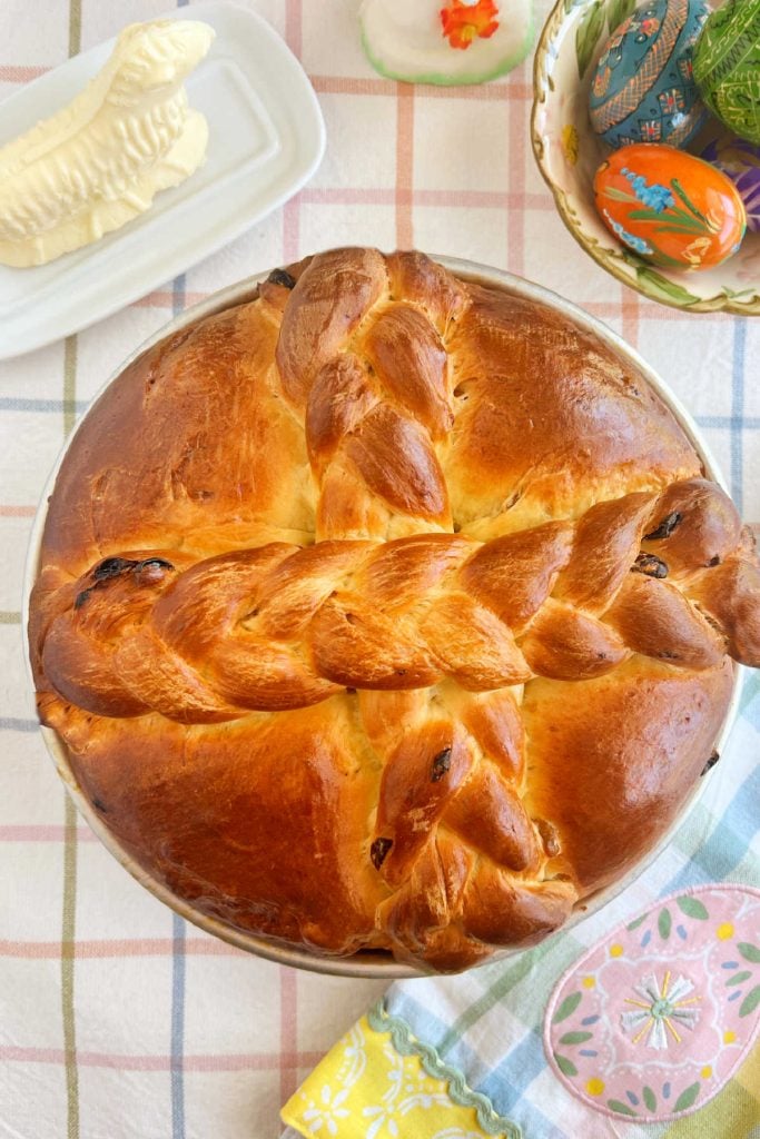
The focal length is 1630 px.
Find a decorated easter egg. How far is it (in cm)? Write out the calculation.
Pixel: (670, 206)
Edges: (598, 170), (740, 241)
Size in pixels = sqrt((740 - 598)^2 + (241 - 170)^2) = 159 px
Physical size: about 5.9 cm
Depth = focal length * physical size / size in pixels = 1630 * 5.9 / 159 = 60.5 cm
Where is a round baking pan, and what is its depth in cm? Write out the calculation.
Pixel: (364, 957)
Edges: (227, 940), (534, 285)
Size in pixels = sqrt((534 - 227)^2 + (940 - 285)^2) = 723 px
Physical size: about 24.6 cm
Depth = focal length * physical size / size in pixels = 1630 * 24.6 / 723 = 55.5 cm
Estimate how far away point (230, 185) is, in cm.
64.6
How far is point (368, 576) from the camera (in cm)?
47.6
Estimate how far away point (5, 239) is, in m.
0.63
